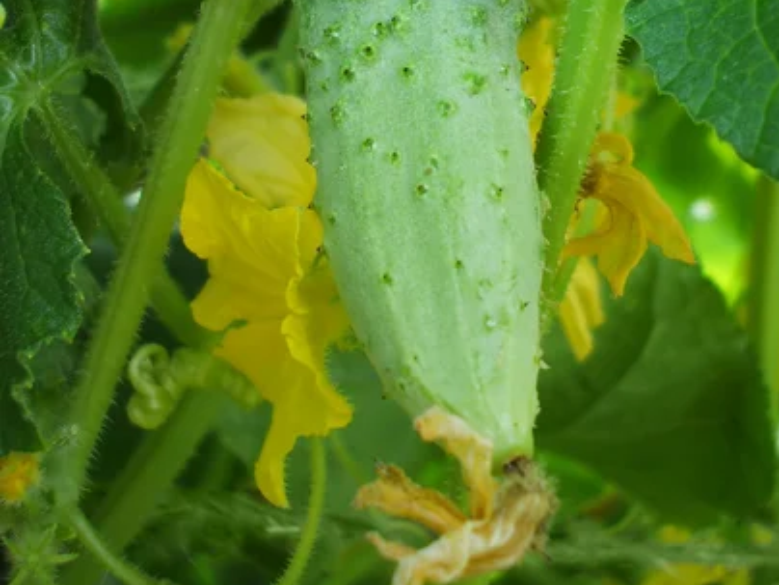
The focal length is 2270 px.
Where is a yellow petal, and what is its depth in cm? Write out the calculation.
Position in the image: (286, 398)
Opposite edges: (263, 323), (284, 506)
Size in pixels = sqrt((284 - 263)**2 + (506 - 323)**2) = 184 px
Real size ~ 2.6 cm
Depth = focal length * real size / size in pixels = 2270 * 2.6 / 184 = 32.1 cm
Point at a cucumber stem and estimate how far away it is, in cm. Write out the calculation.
Position in the image: (770, 278)
Opposite edges: (770, 178), (774, 423)
Size in pixels = sqrt((774 - 770)**2 + (423 - 178)**2) = 245 px
Real size ~ 5.1 cm
Depth = focal length * real size / size in pixels = 2270 * 5.1 / 245 = 47.3 cm
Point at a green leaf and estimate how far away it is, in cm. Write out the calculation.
Position in the image: (666, 400)
Opposite edges: (612, 302), (735, 516)
Size in pixels = sqrt((735 - 612)**2 + (516 - 302)**2) = 247 px
Real size ~ 4.9 cm
Depth = focal length * real size / size in pixels = 2270 * 4.9 / 247 = 45.0 cm
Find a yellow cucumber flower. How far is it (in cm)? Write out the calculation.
Position in the image: (267, 273)
Opposite edges: (240, 99), (286, 501)
Size in pixels = sqrt((286 - 240)**2 + (501 - 99)**2) = 405 px
Real size ~ 5.9 cm
Depth = focal length * real size / size in pixels = 2270 * 5.9 / 405 = 33.1 cm
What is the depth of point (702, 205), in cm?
62.0
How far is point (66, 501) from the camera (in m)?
0.33
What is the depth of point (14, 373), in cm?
31.9
